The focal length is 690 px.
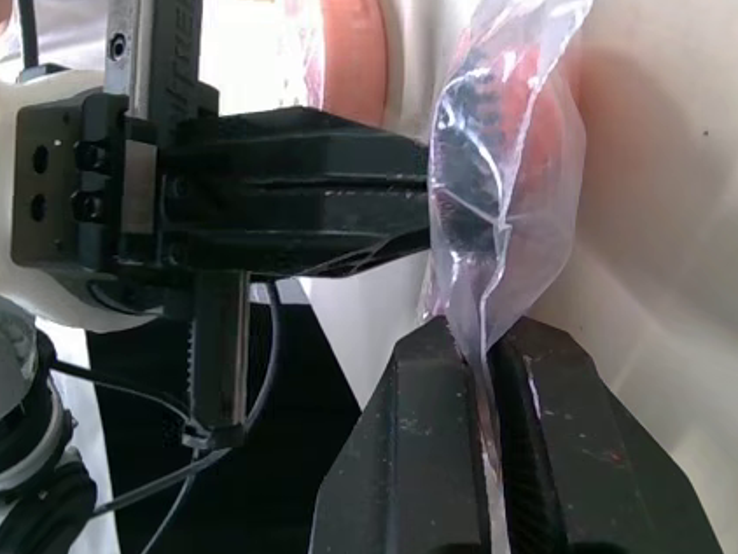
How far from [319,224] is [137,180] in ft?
0.14

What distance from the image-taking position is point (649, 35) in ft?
0.32

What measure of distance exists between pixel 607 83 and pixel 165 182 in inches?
3.62

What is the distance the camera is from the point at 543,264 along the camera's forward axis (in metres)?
0.09

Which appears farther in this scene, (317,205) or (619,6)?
(317,205)

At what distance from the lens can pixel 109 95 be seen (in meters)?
0.14

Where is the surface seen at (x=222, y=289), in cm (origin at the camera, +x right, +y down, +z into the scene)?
(-3.4, 0.3, 16.2)

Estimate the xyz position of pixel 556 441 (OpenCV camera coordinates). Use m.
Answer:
(0.018, 0.016, 0.065)

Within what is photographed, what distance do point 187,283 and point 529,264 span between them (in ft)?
0.32

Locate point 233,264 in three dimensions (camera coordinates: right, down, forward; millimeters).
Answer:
(-28, -3, 146)

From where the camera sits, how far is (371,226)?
120mm

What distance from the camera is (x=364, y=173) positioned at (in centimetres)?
12.1

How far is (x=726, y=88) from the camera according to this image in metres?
0.09

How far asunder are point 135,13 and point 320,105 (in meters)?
0.05

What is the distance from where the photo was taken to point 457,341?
0.08 metres

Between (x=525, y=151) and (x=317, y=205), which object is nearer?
(x=525, y=151)

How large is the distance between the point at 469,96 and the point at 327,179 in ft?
0.14

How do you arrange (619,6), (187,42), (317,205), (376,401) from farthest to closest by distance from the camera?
(187,42) > (317,205) > (619,6) > (376,401)

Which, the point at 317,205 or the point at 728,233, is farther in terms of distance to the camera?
the point at 317,205

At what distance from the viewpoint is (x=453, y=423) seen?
0.217 feet

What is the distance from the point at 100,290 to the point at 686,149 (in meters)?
0.12

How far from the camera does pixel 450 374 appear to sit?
0.07m

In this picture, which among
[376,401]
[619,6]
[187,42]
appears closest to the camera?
[376,401]
